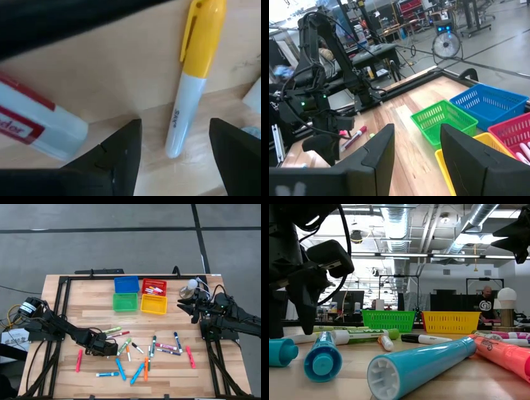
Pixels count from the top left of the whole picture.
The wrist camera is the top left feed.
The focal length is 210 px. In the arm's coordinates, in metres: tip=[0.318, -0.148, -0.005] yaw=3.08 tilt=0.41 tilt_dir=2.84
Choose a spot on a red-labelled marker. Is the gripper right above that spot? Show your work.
Red-labelled marker: pixel (13, 116)
Spot straight below the gripper: (177, 129)
Gap right in the image ≈ -0.069 m
Gap up in the image ≈ 0.025 m
Image right, in the arm's axes = (cos(yaw), sin(yaw)) = (cos(3.08), sin(3.08)) = (-0.998, 0.062)
Image up, in the arm's axes = (-sin(yaw), cos(yaw)) = (-0.062, -0.998)
Move = gap right × image right + gap up × image up = -0.069 × (-0.998, 0.062) + 0.025 × (-0.062, -0.998) = (0.067, -0.029) m
Goal = tip + move = (0.318, -0.148) + (0.067, -0.029) = (0.385, -0.177) m
Distance to move = √(0.067² + (-0.029)²) = 0.073 m
Lined up (within 0.02 m)? 0.073 ≥ 0.02, so no
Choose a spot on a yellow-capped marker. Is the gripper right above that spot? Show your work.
Yellow-capped marker: pixel (192, 72)
Spot straight below the gripper: (177, 129)
Gap right in the image ≈ 0.005 m
Gap up in the image ≈ 0.032 m
Image right, in the arm's axes = (cos(yaw), sin(yaw)) = (cos(3.08), sin(3.08)) = (-0.998, 0.062)
Image up, in the arm's axes = (-sin(yaw), cos(yaw)) = (-0.062, -0.998)
Move = gap right × image right + gap up × image up = 0.005 × (-0.998, 0.062) + 0.032 × (-0.062, -0.998) = (-0.007, -0.032) m
Goal = tip + move = (0.318, -0.148) + (-0.007, -0.032) = (0.311, -0.180) m
Distance to move = √((-0.007)² + (-0.032)²) = 0.033 m
Lined up (within 0.02 m)? 0.033 ≥ 0.02, so no
